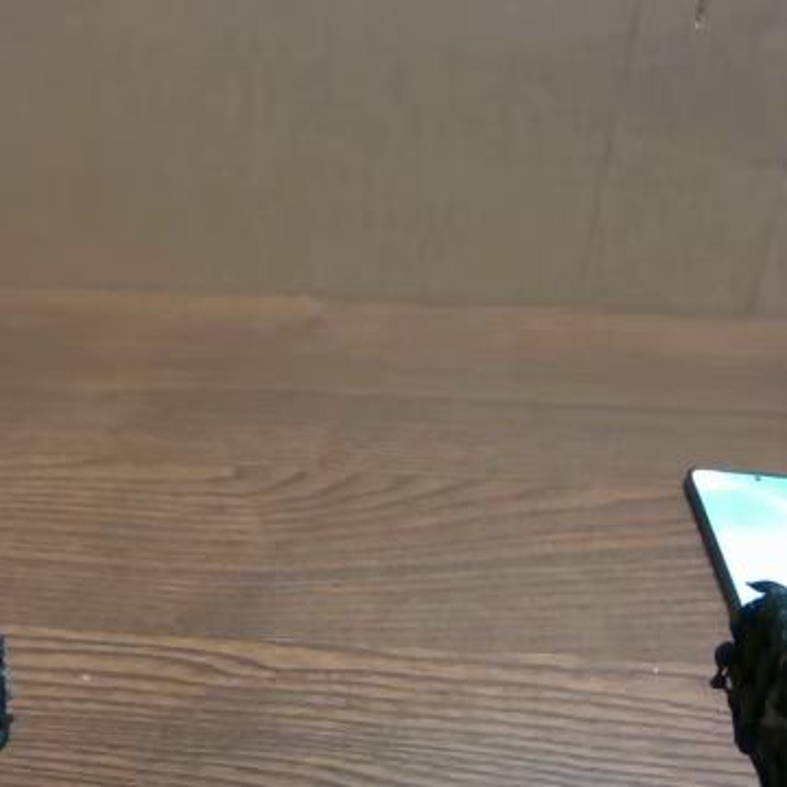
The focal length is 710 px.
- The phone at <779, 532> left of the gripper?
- no
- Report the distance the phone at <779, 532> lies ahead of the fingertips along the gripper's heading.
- about 21.7 cm
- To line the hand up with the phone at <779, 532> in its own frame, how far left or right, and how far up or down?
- right 21.7 cm, down 14.5 cm
